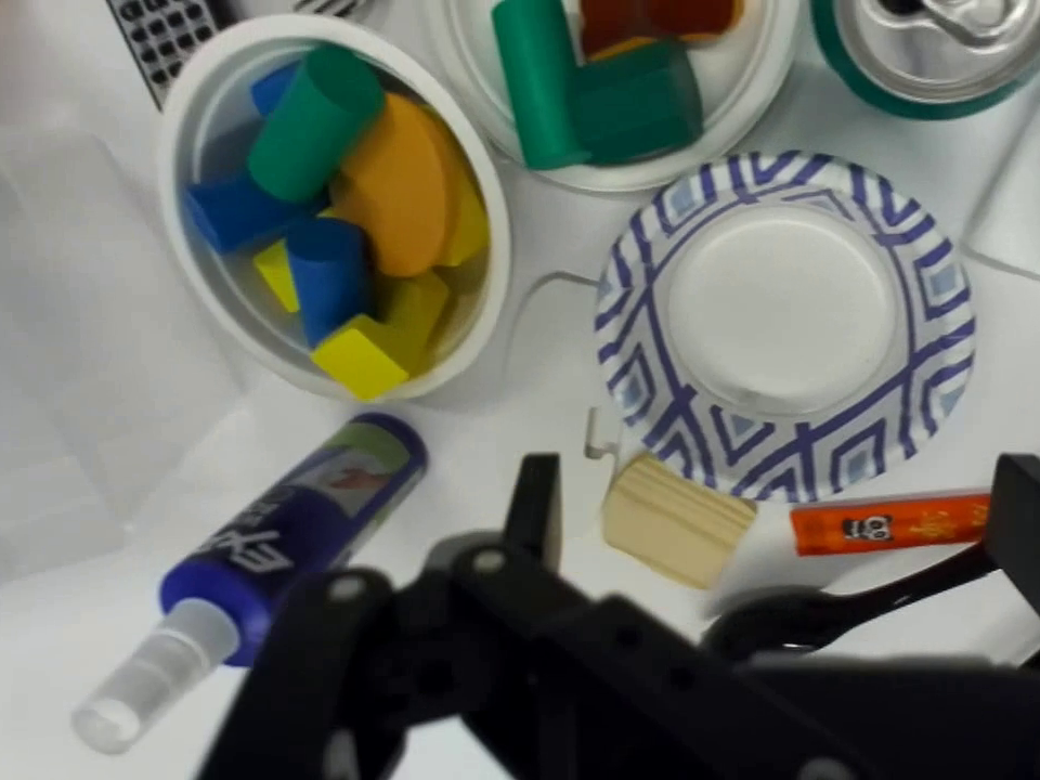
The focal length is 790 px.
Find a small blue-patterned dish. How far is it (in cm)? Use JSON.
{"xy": [781, 309], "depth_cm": 34.5}
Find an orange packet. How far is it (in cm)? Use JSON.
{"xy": [888, 527], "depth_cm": 37.5}
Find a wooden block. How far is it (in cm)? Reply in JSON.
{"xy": [671, 521], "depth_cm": 39.9}
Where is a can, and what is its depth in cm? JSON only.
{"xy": [936, 81], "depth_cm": 19.4}
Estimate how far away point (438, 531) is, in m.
0.445
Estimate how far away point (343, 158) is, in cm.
31.3
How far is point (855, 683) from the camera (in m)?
0.093
